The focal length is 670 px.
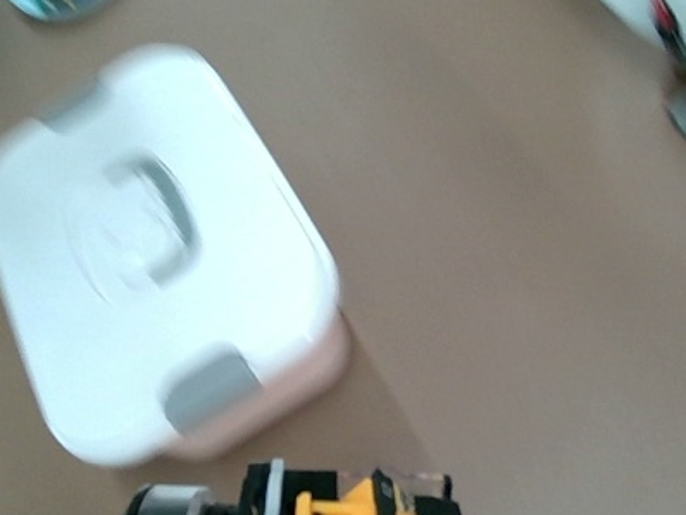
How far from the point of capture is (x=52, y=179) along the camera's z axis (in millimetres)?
582

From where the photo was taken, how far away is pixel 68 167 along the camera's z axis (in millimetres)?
584

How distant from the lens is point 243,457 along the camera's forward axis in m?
0.583

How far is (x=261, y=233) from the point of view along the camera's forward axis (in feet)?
1.643

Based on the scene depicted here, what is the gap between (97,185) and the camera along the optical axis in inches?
22.30

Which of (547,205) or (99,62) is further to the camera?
(99,62)

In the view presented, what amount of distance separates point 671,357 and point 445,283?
199 mm

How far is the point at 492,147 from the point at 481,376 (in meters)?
0.236

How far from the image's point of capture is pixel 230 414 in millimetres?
515

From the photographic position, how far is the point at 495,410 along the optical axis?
548 millimetres

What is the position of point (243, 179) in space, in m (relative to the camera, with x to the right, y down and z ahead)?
(-0.077, -0.059, 0.527)

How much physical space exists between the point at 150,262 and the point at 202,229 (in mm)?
47

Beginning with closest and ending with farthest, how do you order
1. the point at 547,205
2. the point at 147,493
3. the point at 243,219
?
the point at 147,493 < the point at 243,219 < the point at 547,205

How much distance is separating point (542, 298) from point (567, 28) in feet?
1.014

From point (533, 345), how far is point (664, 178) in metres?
0.199

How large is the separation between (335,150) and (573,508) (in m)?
0.418

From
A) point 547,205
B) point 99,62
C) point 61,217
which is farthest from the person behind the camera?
point 99,62

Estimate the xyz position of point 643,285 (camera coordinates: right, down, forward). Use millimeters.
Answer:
(257, 24, 566)

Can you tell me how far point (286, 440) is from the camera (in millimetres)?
582

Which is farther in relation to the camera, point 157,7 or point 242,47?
point 157,7

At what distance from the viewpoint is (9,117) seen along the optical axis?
0.873 m

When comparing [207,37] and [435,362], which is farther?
[207,37]

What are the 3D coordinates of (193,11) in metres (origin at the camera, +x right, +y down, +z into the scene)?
(-0.190, -0.312, 0.872)
